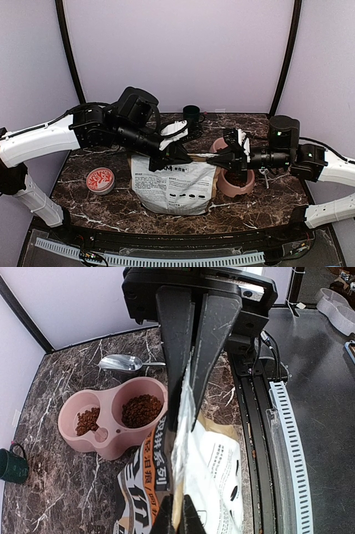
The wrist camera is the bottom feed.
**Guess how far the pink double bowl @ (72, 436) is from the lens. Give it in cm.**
42.0

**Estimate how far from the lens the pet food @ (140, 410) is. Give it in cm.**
42.0

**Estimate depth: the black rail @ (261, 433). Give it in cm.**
37.1

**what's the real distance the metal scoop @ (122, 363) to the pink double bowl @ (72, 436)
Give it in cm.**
22.6

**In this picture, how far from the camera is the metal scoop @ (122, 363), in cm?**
47.6

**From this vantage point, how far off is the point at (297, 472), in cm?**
31.2

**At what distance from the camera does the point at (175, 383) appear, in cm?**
9.6

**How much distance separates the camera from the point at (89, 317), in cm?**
62.8

